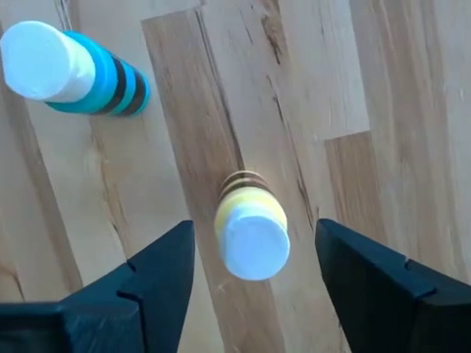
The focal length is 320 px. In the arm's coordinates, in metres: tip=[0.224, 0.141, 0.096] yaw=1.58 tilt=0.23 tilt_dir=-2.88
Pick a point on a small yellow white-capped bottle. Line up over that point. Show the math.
Small yellow white-capped bottle: pixel (248, 227)
Where the gripper would land: (260, 222)
Gap right in the picture ~ -0.004 m
Gap up in the picture ~ -0.002 m
Picture right, in the arm's axes = (cos(yaw), sin(yaw)) = (cos(1.58), sin(1.58)) = (-0.009, 1.000)
Picture up, in the arm's axes = (-sin(yaw), cos(yaw)) = (-1.000, -0.009)
Move = gap right * picture right + gap up * picture up = -0.004 * (-0.009, 1.000) + (-0.002) * (-1.000, -0.009) = (0.002, -0.004) m
Goal = tip + move = (0.224, 0.141) + (0.002, -0.004) = (0.226, 0.137) m
Length of the move = sqrt(0.002**2 + (-0.004)**2) = 0.004 m
Lined up before the move (within 0.02 m)? 0.004 < 0.02, so yes
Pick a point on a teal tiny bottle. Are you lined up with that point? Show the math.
Teal tiny bottle: pixel (68, 67)
Where the gripper would land: (260, 222)
Gap right in the picture ~ -0.068 m
Gap up in the picture ~ 0.056 m
Picture right, in the arm's axes = (cos(yaw), sin(yaw)) = (cos(1.58), sin(1.58)) = (-0.009, 1.000)
Picture up, in the arm's axes = (-sin(yaw), cos(yaw)) = (-1.000, -0.009)
Move = gap right * picture right + gap up * picture up = -0.068 * (-0.009, 1.000) + 0.056 * (-1.000, -0.009) = (-0.055, -0.069) m
Goal = tip + move = (0.224, 0.141) + (-0.055, -0.069) = (0.169, 0.072) m
Length of the move = sqrt((-0.055)**2 + (-0.069)**2) = 0.088 m
Lined up (within 0.02 m)? 0.088 >= 0.02, so no
